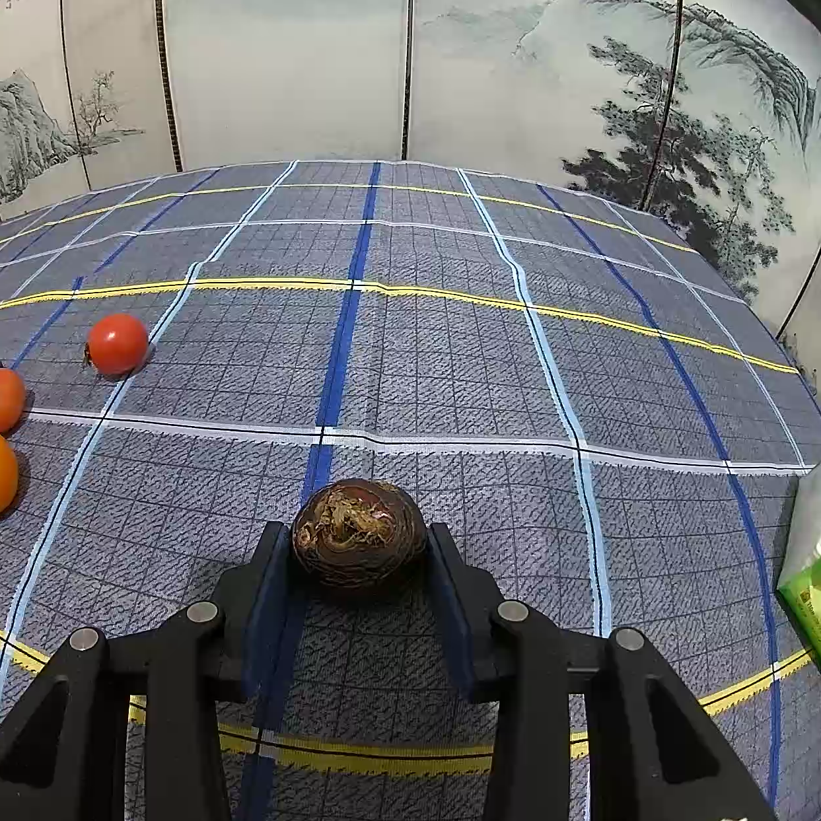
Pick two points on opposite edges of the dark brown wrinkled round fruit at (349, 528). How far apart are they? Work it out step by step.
Physical span ≈ 3.4 cm
Opposite edges: (311, 496), (407, 576)
Span in the image = √((407 − 311)² + (576 − 496)²) = 125 px
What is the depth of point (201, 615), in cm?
7.3
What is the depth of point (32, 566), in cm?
11.4
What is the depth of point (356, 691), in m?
0.10
